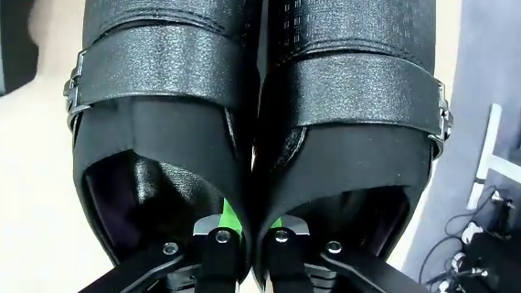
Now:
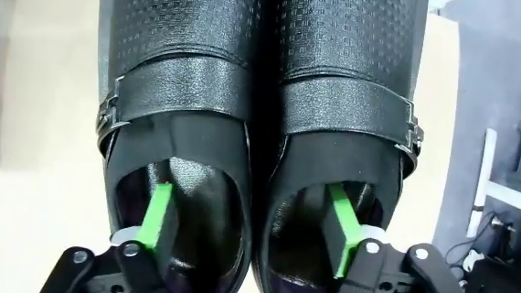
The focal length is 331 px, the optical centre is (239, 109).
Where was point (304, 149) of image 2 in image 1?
moved
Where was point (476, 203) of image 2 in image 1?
[478, 176]
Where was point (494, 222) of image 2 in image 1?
[494, 197]
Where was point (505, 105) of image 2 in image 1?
[510, 83]
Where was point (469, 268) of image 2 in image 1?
[467, 240]
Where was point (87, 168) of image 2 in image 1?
hidden
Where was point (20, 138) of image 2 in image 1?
[67, 45]
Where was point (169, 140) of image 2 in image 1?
moved
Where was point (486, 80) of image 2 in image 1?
[494, 56]
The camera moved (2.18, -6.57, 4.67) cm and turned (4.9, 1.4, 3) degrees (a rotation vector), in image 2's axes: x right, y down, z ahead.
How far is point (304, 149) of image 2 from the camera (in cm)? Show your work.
Match in image 1: it moved, so can't triangulate
Depth ≈ 11.4 cm
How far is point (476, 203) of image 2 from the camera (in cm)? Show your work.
Match in image 1: (478, 176)
Lens distortion: too large to triangulate
Depth ≈ 115.0 cm
